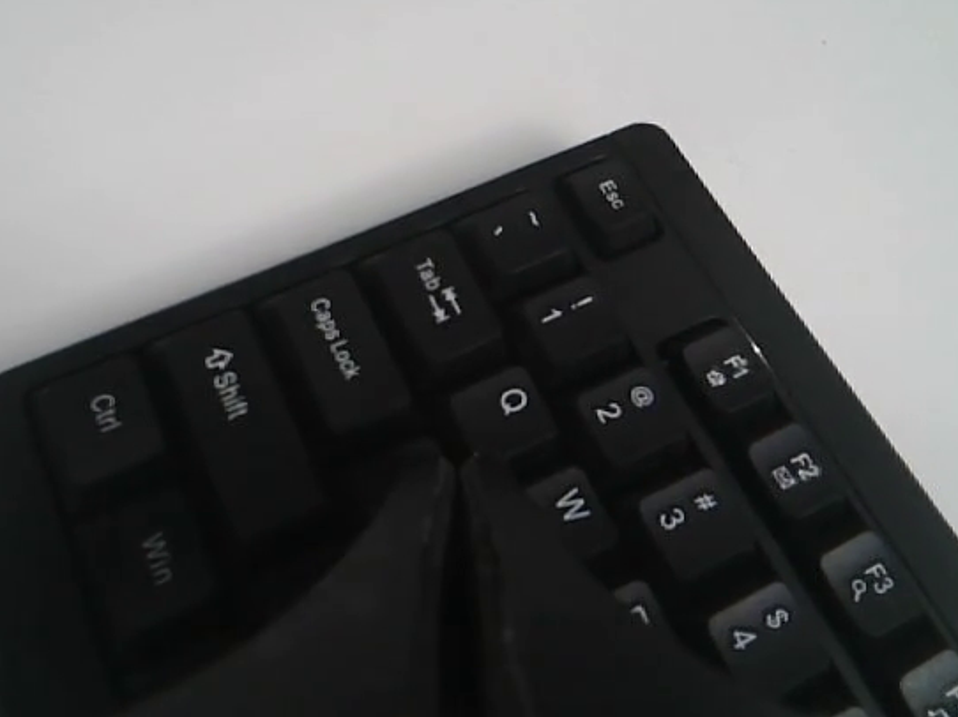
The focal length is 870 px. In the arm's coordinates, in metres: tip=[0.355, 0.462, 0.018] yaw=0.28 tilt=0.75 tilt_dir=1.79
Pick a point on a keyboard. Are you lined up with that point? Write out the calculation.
Keyboard: at (570, 320)
Where the gripper would land, going straight down: (439, 587)
Gap right in the picture ≈ 0.021 m
Gap up in the picture ≈ 0.043 m
Picture right, in the arm's axes = (cos(yaw), sin(yaw)) = (cos(0.28), sin(0.28)) = (0.961, 0.276)
Picture up, in the arm's axes = (-sin(yaw), cos(yaw)) = (-0.276, 0.961)
Move = gap right × picture right + gap up × picture up = 0.021 × (0.961, 0.276) + 0.043 × (-0.276, 0.961) = (0.008, 0.047) m
New position = tip + move = (0.355, 0.462) + (0.008, 0.047) = (0.363, 0.509) m
Length of the move = √(0.008² + 0.047²) = 0.048 m
Lined up (within 0.02 m)? 0.048 ≥ 0.02, so no
